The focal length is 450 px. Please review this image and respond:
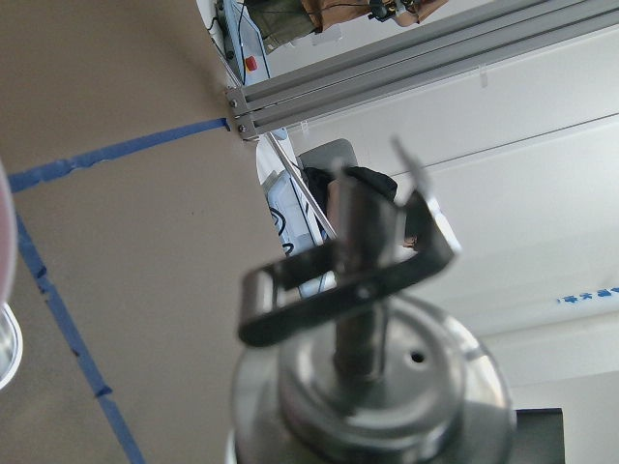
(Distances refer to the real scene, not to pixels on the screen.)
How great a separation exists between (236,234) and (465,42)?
0.34 metres

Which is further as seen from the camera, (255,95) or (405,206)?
(255,95)

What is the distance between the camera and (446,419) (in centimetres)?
14.8

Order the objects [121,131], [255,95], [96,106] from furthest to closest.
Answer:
1. [255,95]
2. [121,131]
3. [96,106]

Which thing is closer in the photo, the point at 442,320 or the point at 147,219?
the point at 442,320

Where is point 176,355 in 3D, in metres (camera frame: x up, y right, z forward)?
(-0.095, -0.102, 0.341)

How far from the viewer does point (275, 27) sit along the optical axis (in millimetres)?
1530

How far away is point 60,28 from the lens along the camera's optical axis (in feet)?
1.00

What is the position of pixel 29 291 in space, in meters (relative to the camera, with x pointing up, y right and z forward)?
(-0.032, -0.146, 0.232)

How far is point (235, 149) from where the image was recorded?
22.19 inches

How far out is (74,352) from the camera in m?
0.25

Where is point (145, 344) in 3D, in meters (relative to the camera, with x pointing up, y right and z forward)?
(-0.079, -0.114, 0.309)

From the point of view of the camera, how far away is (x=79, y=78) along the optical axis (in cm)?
31.0

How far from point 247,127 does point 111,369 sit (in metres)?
0.37

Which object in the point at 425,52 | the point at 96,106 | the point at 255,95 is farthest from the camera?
the point at 255,95

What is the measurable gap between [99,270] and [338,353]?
7.50 inches

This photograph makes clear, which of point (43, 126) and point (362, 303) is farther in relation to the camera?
point (43, 126)

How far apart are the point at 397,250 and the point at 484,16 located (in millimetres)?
464

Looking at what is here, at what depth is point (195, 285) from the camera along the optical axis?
0.39m

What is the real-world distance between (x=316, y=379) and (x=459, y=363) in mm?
52

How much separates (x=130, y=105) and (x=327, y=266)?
0.27m

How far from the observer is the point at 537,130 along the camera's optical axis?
7.823 feet

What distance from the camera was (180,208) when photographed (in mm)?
399
